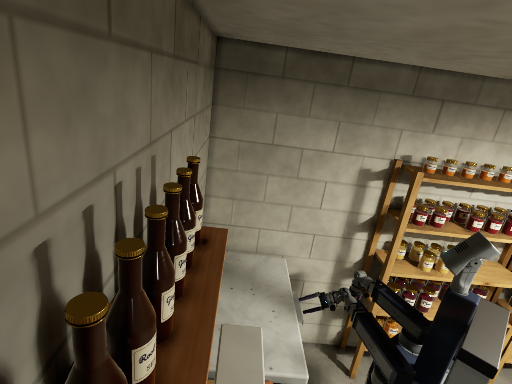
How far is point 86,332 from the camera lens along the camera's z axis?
24.7 centimetres

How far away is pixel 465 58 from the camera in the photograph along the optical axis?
4.215 ft

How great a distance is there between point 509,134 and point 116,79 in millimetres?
2344

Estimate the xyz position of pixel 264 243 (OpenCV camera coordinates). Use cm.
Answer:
(6.1, 37.0, 217.3)

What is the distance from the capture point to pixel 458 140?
1935 mm

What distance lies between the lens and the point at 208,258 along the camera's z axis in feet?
2.427

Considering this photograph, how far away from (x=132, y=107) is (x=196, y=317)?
40.8 cm

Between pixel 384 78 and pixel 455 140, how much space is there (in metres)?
0.633

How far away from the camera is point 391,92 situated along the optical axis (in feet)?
5.987

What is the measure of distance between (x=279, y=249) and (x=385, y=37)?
1504 mm

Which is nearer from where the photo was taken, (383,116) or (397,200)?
(383,116)

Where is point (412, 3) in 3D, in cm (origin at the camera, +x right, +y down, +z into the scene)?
(34.1, -41.1, 66.0)

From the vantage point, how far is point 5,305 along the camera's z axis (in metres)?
0.296

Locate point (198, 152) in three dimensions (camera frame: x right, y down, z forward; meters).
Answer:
(-0.285, -0.196, 1.503)

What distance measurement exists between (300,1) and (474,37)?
0.545 meters

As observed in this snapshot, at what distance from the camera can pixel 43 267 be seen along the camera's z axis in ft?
1.149

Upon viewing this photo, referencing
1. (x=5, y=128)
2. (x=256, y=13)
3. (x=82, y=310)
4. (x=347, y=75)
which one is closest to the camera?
(x=82, y=310)

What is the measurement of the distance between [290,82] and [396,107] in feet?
2.207

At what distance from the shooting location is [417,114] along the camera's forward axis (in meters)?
1.873

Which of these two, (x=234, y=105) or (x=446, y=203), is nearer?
(x=234, y=105)

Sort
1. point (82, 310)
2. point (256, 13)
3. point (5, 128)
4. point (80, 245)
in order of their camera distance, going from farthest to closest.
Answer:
point (256, 13)
point (80, 245)
point (5, 128)
point (82, 310)

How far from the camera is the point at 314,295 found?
1654mm

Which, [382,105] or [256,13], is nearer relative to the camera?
[256,13]
